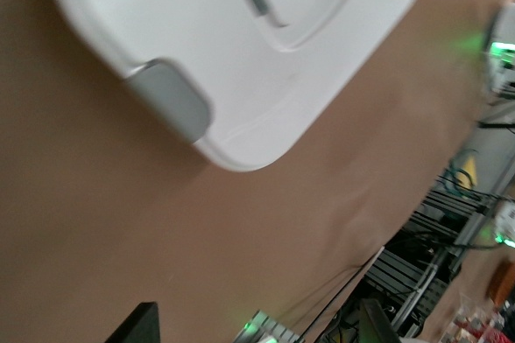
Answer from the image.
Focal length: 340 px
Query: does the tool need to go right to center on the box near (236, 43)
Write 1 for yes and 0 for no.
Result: 0
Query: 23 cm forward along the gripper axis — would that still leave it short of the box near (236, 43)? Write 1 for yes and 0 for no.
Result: 0
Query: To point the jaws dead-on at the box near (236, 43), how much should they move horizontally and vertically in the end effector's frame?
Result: left by 2.6 cm / up by 15.8 cm
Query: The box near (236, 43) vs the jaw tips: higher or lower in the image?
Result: higher
